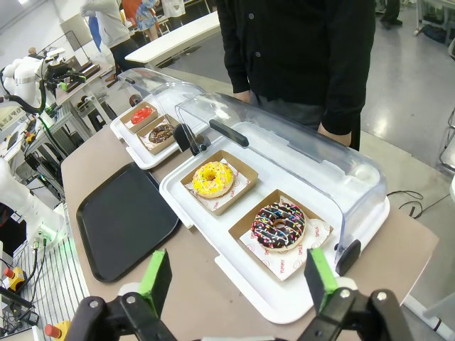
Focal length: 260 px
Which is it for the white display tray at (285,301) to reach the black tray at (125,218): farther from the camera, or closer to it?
Farther
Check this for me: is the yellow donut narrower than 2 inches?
No
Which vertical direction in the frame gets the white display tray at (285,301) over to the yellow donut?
Up
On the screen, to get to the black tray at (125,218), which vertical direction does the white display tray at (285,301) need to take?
Up
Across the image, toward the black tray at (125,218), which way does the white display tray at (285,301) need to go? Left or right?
Left
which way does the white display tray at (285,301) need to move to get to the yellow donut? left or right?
Left
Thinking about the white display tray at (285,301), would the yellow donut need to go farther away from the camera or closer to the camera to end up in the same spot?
Closer
